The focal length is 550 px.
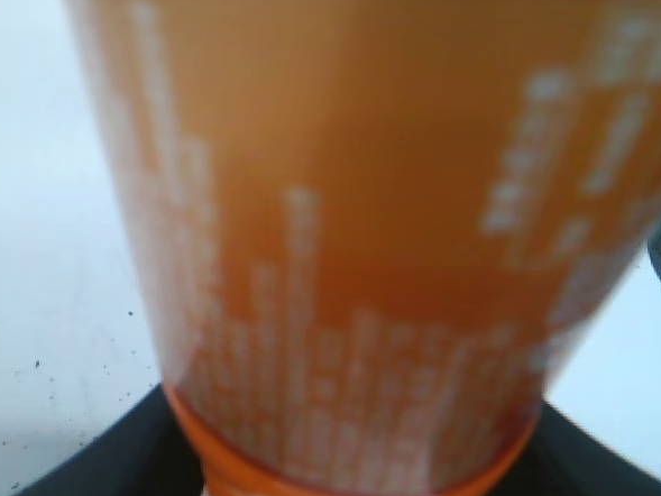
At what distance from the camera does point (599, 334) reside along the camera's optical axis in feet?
0.790

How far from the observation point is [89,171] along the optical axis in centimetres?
23.6

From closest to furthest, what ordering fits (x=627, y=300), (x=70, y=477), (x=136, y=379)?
(x=70, y=477) < (x=136, y=379) < (x=627, y=300)

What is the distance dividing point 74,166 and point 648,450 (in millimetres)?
252

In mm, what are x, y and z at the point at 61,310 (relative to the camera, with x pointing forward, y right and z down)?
(187, -90, 21)

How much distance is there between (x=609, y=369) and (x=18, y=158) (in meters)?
0.264

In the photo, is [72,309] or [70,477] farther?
[72,309]

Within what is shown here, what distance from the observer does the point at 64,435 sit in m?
0.159

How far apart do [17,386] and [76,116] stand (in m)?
0.143

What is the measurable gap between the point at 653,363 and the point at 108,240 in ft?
0.735

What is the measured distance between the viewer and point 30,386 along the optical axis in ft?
0.552

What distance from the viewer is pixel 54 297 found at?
0.624 ft

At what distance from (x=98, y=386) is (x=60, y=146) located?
126mm

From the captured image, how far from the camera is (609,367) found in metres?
0.231

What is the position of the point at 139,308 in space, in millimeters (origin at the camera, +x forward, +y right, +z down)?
(190, -65, 21)

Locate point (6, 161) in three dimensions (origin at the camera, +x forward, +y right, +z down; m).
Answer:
(0.236, -0.139, -0.037)

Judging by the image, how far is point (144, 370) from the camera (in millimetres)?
175

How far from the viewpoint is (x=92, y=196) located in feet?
0.738

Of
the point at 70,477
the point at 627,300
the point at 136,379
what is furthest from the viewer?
the point at 627,300

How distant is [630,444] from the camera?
0.207 meters

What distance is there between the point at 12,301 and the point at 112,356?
4.3 centimetres

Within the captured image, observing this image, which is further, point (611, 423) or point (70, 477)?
point (611, 423)
